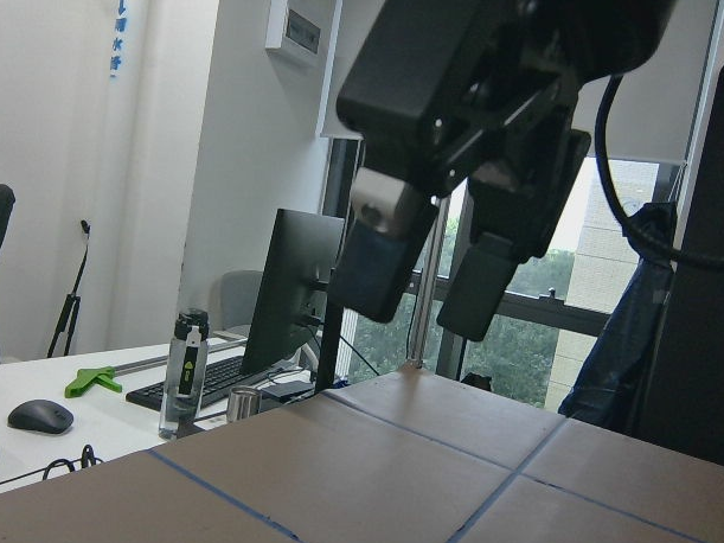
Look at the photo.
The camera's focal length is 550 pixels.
Q: Estimate depth: the spot at 47,510.
a: 32 centimeters b: 10 centimeters c: 18 centimeters d: 57 centimeters
A: d
Q: Guess how far the spot at 519,496 is from the lens.
a: 79 centimeters b: 111 centimeters c: 56 centimeters
A: a
Q: the depth at the spot at 249,466?
a: 75 centimeters b: 105 centimeters
A: a
Q: distance from camera to the spot at 149,32?
a: 131 centimeters b: 71 centimeters c: 243 centimeters d: 38 centimeters
A: c
Q: What's the depth of the spot at 165,159 in this frame?
a: 240 centimeters b: 130 centimeters c: 71 centimeters
A: a
